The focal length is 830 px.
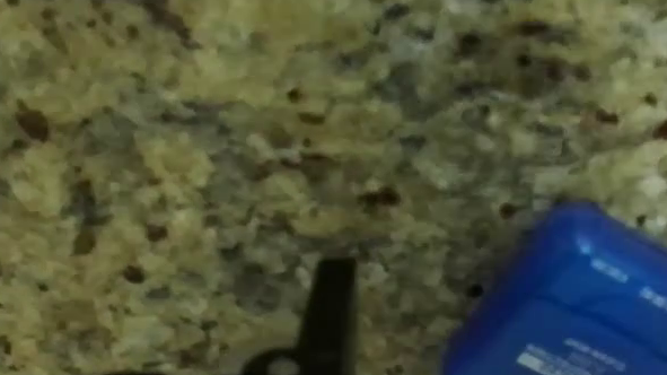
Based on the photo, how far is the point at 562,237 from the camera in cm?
14.9

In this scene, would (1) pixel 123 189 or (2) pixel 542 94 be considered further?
(1) pixel 123 189

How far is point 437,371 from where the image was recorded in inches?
7.28

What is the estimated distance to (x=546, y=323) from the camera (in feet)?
0.51

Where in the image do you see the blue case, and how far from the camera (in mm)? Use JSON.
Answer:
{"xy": [581, 340], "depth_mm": 154}

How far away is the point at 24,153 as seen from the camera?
171mm

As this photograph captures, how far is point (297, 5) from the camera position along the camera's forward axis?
0.15 meters

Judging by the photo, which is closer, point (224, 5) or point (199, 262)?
point (224, 5)

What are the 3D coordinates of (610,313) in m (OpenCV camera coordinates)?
(0.052, 0.024, 0.150)

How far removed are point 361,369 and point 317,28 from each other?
0.08 m

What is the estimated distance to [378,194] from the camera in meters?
0.17

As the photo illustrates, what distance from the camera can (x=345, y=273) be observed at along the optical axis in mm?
146

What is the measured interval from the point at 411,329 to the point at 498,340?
2.6cm

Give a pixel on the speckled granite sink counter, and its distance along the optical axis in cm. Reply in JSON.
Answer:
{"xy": [110, 125], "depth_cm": 16.6}

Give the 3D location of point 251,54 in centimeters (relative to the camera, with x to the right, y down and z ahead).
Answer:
(-1.5, -2.4, 15.5)

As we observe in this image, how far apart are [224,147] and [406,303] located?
0.05 m

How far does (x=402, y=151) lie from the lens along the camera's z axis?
16.0cm
